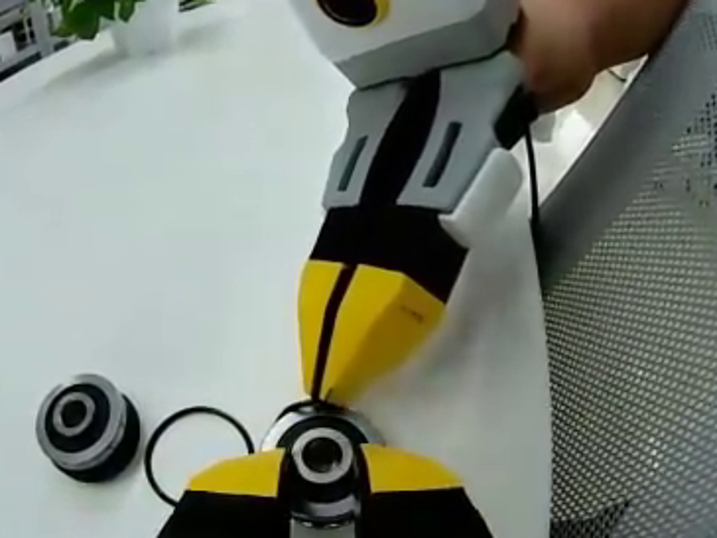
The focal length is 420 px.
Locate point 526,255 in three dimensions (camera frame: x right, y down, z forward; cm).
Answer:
(9.6, -0.8, 22.5)

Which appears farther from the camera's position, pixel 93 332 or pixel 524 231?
pixel 524 231

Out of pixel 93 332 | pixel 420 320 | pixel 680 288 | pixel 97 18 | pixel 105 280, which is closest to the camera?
pixel 420 320

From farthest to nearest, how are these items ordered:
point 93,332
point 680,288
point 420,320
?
point 93,332, point 680,288, point 420,320

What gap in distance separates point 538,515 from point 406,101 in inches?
6.54

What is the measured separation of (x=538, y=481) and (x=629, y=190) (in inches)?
6.26

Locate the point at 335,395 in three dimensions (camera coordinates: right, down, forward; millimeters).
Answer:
(-7, 40, 128)

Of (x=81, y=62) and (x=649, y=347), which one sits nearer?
(x=649, y=347)

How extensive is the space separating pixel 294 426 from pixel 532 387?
0.330 feet

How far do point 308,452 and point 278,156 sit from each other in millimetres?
227

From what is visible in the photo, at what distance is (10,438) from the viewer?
12.9 centimetres

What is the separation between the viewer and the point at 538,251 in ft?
0.809

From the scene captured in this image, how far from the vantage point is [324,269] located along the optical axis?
0.146m

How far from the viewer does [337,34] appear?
14.1 cm

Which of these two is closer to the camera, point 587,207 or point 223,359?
point 223,359

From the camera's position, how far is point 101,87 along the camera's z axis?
0.493 meters

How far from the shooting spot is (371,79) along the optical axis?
0.538ft

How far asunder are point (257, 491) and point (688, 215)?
20.7 centimetres

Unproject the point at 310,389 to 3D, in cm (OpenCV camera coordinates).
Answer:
(-1.6, 4.0, 13.4)

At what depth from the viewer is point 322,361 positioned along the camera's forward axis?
13.4 centimetres

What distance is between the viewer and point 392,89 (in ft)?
0.533

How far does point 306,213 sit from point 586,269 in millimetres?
170

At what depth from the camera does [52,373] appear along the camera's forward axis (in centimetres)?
15.8
